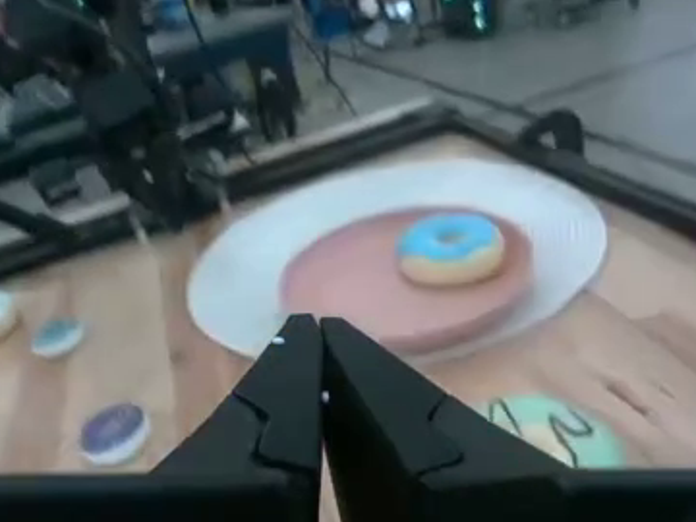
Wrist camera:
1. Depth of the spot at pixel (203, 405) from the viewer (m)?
0.440 meters
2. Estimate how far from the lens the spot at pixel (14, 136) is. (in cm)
108.7 centimeters
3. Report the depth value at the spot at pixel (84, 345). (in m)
0.538 meters
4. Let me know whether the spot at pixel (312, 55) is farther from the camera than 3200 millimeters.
Yes
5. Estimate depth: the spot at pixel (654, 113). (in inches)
107.6 inches
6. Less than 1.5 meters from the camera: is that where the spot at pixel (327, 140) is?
Yes
